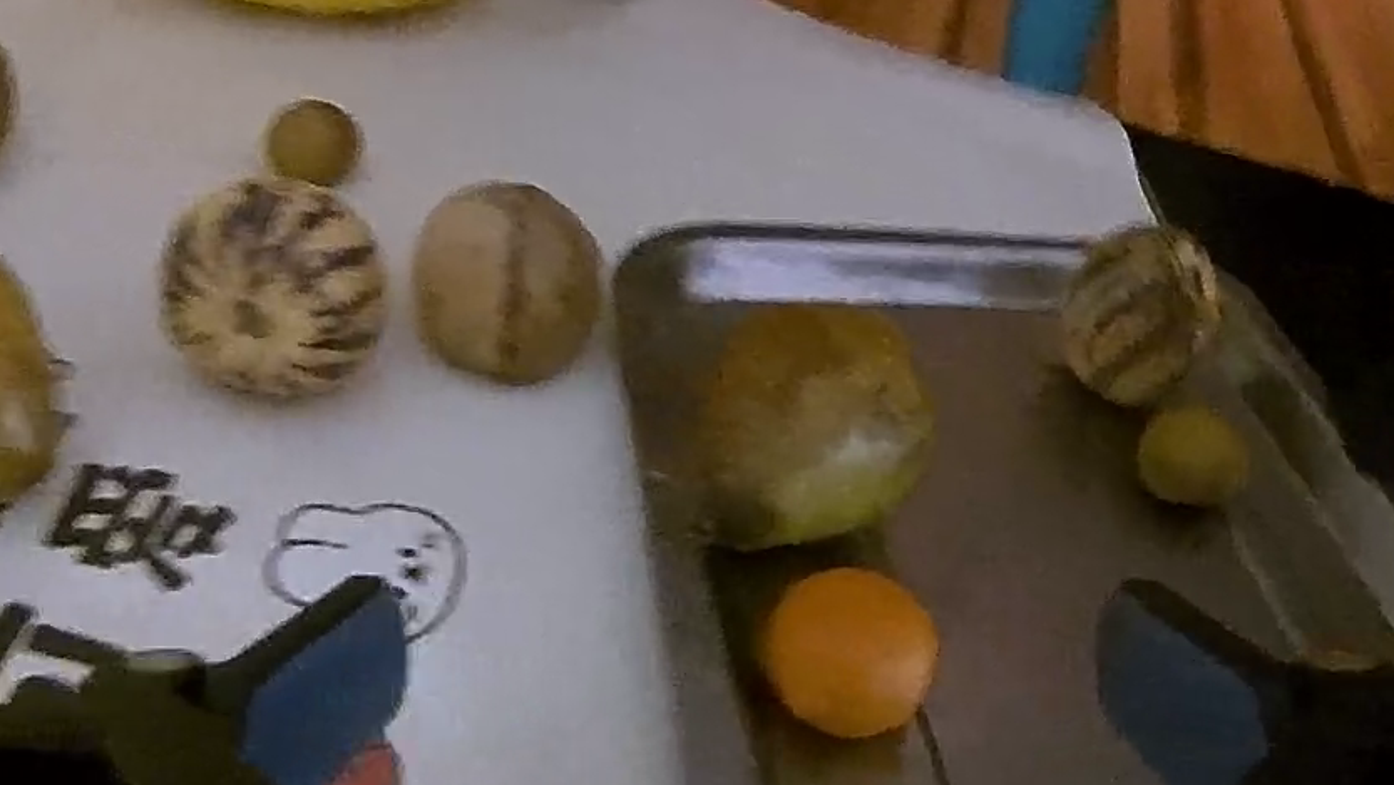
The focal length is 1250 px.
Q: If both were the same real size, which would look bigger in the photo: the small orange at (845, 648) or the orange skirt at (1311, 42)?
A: the small orange
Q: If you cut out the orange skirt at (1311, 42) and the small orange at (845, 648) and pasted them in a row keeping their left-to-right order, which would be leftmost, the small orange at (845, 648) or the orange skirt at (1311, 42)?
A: the small orange
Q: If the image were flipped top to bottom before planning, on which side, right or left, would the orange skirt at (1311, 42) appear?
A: right
